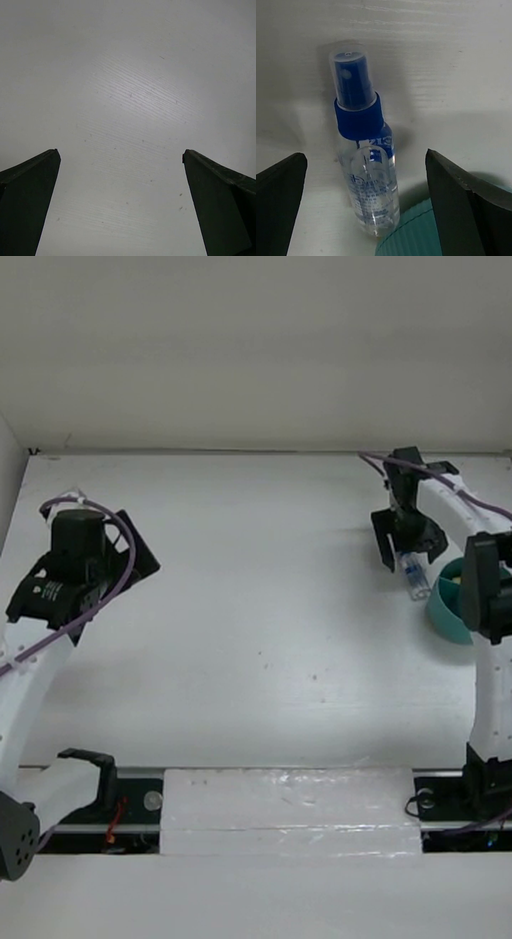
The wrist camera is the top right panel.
Input: If I'm looking through this camera, how far away is the teal cup at [413, 249]?
[A] 24.4 inches
[B] 3.7 inches
[C] 6.9 inches
[D] 13.0 inches
Output: [C]
Input: I want to know how far pixel [507, 9] is from the camera.
[A] 2.5 inches
[B] 5.0 inches
Output: [B]
Input: Tell me whether pixel [465, 222] is closer to the camera than pixel [270, 26].
[A] No
[B] Yes
Output: [B]
Input: Am I right that pixel [443, 171] is closer to the camera than pixel [451, 148], or not?
[A] No
[B] Yes
Output: [B]
Input: ok so pixel [274, 9] and pixel [335, 130], which one is further away from the camera in this shot
[A] pixel [274, 9]
[B] pixel [335, 130]
Output: [B]
Input: Estimate how far pixel [335, 130] lies from the teal cup at [413, 249] in the physical scene.
[A] 2.0 inches
[B] 3.8 inches
Output: [B]
